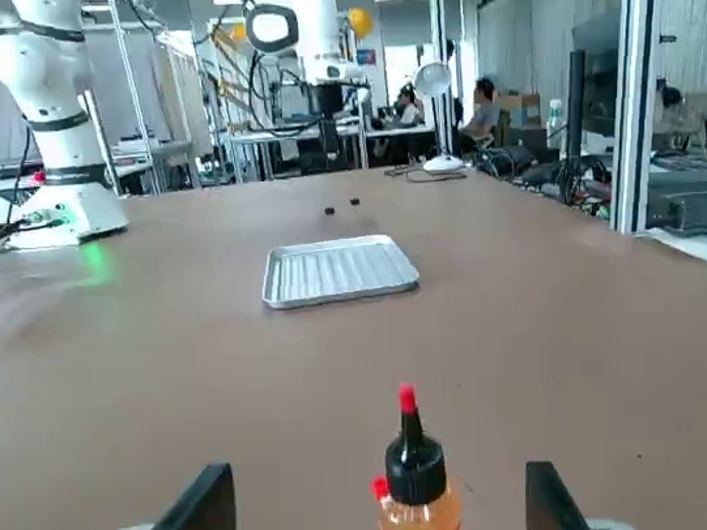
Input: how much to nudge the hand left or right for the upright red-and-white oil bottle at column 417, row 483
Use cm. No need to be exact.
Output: 1 cm to the right, approximately.
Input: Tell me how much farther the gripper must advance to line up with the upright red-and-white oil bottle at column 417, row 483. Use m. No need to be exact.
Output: I'd say 0.03 m.
